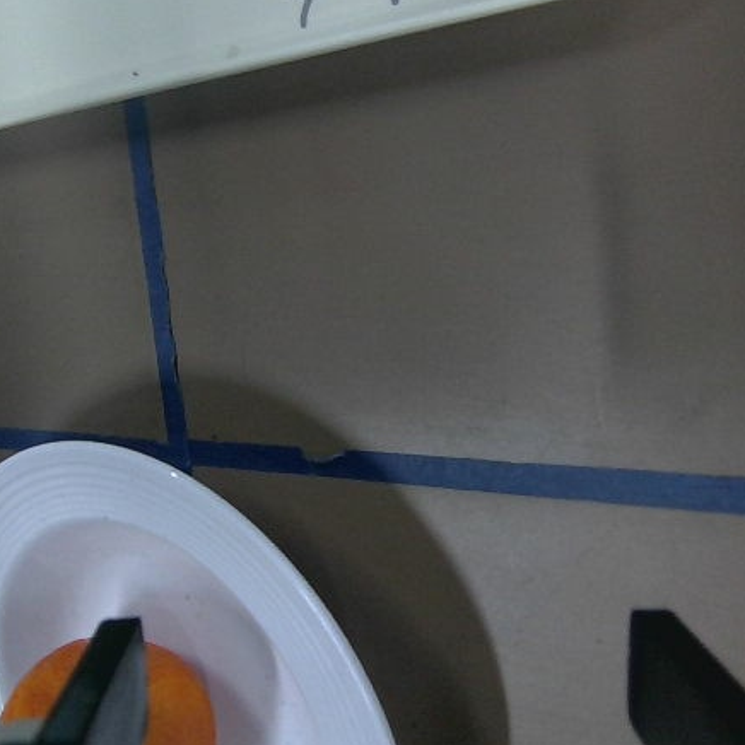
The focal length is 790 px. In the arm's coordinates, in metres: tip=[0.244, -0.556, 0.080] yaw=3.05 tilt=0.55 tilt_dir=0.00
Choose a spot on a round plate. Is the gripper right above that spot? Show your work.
Round plate: at (77, 533)
Spot straight below the gripper: (513, 513)
Gap right in the image ≈ -0.156 m
Gap up in the image ≈ -0.028 m
Image right, in the arm's axes = (cos(yaw), sin(yaw)) = (cos(3.05), sin(3.05)) = (-0.996, 0.091)
Image up, in the arm's axes = (-sin(yaw), cos(yaw)) = (-0.091, -0.996)
Move = gap right × image right + gap up × image up = -0.156 × (-0.996, 0.091) + (-0.028) × (-0.091, -0.996) = (0.158, 0.014) m
Target = tip + move = (0.244, -0.556) + (0.158, 0.014) = (0.402, -0.542) m
Length of the move = √(0.158² + 0.014²) = 0.159 m
Lined up (within 0.02 m)? 0.159 ≥ 0.02, so no
